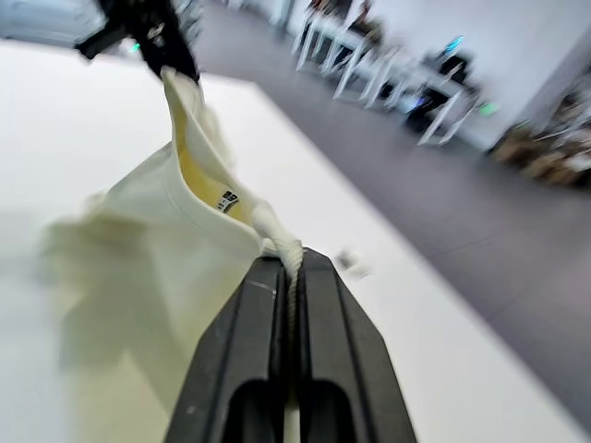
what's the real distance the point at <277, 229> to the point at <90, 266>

25.8 centimetres.

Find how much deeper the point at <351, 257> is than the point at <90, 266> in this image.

15.1 centimetres.

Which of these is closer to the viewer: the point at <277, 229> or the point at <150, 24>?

The point at <277, 229>.

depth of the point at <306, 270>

7.4 centimetres.

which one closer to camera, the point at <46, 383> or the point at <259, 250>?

The point at <259, 250>.

